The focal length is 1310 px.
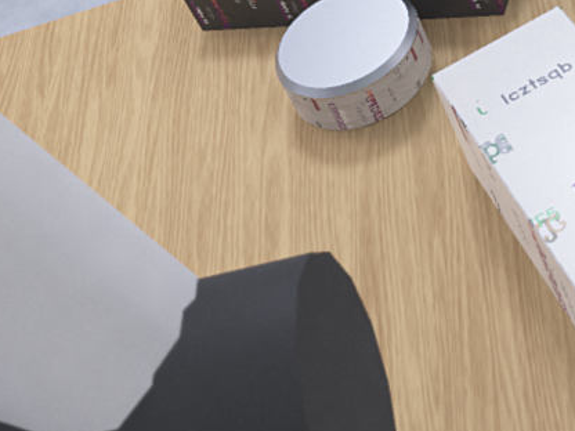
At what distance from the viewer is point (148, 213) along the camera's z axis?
2.466 feet

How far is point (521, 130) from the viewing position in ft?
1.91

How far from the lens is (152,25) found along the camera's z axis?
0.86 m

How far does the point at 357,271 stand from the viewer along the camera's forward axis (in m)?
0.66

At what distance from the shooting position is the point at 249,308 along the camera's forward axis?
0.796 feet

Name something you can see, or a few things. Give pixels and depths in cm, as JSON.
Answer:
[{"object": "can", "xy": [354, 58], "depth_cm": 71.2}]

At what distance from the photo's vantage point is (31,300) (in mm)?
235

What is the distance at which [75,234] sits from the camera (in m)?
0.24

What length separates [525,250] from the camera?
626 mm
